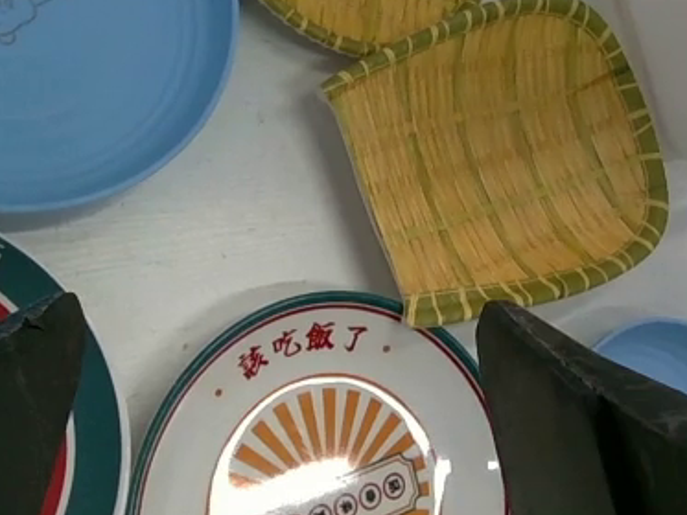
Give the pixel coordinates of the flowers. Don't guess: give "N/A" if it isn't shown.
N/A
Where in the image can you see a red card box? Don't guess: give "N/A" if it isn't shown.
N/A
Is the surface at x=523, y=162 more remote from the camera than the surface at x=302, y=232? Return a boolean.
true
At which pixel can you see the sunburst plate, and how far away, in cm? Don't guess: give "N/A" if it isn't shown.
x=317, y=493, 34 cm
